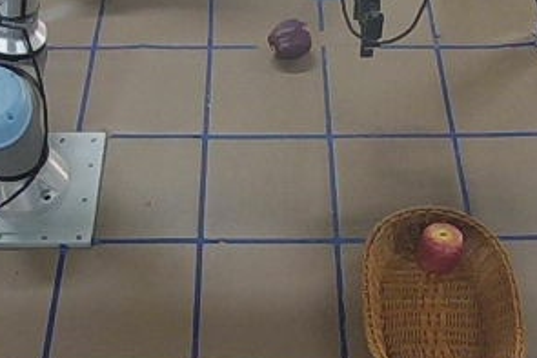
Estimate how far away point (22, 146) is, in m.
1.076
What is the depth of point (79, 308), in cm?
111.8
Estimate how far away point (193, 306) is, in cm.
111.8
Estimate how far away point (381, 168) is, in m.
1.257
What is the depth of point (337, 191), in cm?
123.2
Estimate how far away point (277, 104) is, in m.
1.340
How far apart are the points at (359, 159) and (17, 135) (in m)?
0.606
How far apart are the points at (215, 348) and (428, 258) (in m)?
0.375
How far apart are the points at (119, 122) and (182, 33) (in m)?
0.279
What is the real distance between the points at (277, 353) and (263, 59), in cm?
66.3
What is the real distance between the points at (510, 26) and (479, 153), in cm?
37.3
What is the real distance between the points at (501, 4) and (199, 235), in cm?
88.0
